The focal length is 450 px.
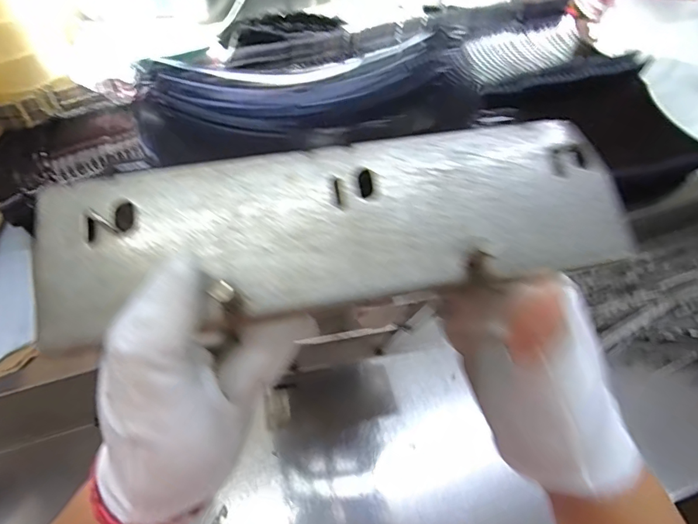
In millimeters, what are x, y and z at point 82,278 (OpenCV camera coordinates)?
(-90, 5, 151)

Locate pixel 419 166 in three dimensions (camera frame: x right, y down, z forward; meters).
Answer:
(0.027, -0.036, 0.171)

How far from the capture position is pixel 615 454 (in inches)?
6.93

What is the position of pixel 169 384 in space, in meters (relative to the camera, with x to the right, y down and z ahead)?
(-0.056, 0.038, 0.140)

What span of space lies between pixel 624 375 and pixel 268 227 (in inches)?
25.39

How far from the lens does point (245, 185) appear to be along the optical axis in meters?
0.17

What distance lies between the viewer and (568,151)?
7.07 inches

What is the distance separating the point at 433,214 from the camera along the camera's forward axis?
166 millimetres

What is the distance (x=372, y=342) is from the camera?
451mm

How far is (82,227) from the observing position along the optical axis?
6.15 inches

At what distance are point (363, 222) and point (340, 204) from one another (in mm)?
11

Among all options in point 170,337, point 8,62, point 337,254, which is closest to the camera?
point 170,337

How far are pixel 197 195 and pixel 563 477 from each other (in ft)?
0.59

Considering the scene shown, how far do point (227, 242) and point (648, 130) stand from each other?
680 millimetres

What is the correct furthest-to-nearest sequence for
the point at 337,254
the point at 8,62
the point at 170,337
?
the point at 8,62
the point at 337,254
the point at 170,337

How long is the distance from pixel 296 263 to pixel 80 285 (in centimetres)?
7.2

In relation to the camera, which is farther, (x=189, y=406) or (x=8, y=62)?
(x=8, y=62)

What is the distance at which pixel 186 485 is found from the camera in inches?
6.55

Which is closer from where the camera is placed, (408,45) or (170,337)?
(170,337)

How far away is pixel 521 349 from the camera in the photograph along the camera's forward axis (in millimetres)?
136

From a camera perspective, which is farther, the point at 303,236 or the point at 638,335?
the point at 638,335

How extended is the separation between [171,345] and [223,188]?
5.9cm

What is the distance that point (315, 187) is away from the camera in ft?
0.55
